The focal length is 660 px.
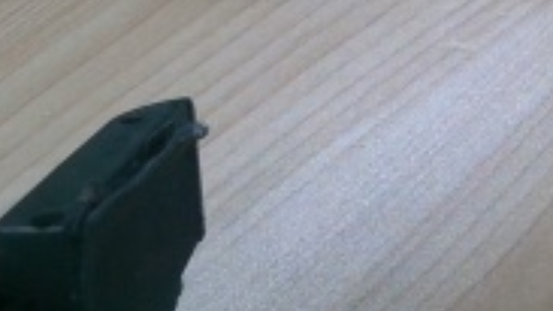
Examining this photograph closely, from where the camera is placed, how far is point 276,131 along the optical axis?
6.07 inches

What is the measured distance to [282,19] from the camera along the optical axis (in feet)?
0.566

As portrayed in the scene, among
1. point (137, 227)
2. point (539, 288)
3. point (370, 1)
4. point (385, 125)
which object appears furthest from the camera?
point (370, 1)

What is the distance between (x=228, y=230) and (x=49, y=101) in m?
0.060

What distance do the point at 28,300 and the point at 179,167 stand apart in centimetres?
2.5

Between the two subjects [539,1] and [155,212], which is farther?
[539,1]

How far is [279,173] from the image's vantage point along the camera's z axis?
14.8cm

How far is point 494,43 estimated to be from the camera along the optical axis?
0.157 meters

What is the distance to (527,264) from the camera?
127mm

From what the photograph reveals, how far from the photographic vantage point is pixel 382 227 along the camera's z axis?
137mm

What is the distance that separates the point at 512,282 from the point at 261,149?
0.203ft

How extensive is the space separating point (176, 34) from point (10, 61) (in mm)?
43

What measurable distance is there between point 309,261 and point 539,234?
0.156ft

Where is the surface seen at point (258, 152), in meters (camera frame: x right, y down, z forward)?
(-0.004, -0.001, 0.152)

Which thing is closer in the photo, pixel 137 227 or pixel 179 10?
pixel 137 227

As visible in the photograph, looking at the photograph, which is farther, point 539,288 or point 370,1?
point 370,1

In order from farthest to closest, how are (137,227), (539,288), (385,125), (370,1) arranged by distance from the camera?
(370,1) → (385,125) → (539,288) → (137,227)

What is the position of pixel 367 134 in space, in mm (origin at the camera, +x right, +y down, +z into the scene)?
(21, -5, 150)

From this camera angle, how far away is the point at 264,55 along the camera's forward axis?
6.57 inches

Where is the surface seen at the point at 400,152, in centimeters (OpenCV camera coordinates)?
(2.8, -0.1, 14.6)

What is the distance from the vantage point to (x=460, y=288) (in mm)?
127

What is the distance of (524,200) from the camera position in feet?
0.441

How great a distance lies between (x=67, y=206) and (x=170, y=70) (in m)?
0.101
